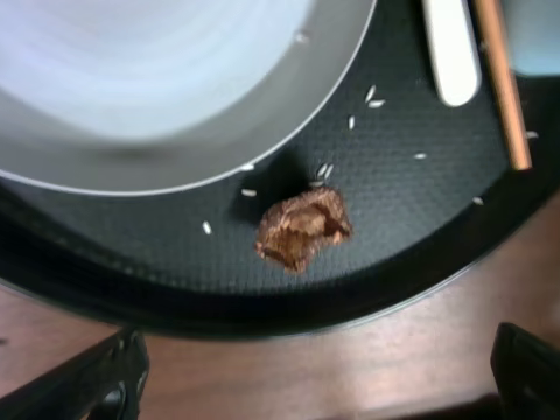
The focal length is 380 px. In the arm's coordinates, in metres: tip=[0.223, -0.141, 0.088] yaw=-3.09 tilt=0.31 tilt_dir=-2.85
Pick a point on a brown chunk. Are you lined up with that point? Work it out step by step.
Brown chunk: pixel (305, 225)
Going straight down, the gripper lands at: (265, 217)
Error right in the image ≈ 0.017 m
Error up in the image ≈ -0.003 m
Image right, in the arm's axes = (cos(yaw), sin(yaw)) = (cos(-3.09), sin(-3.09)) = (-0.999, -0.052)
Image up, in the arm's axes = (-sin(yaw), cos(yaw)) = (0.052, -0.999)
Move = error right * image right + error up * image up = 0.017 * (-0.999, -0.052) + (-0.003) * (0.052, -0.999) = (-0.017, 0.002) m
New position = tip + move = (0.223, -0.141) + (-0.017, 0.002) = (0.206, -0.139) m
Distance to move = sqrt((-0.017)^2 + 0.002^2) = 0.017 m
Lined up (within 0.02 m)? 0.017 < 0.02, so yes
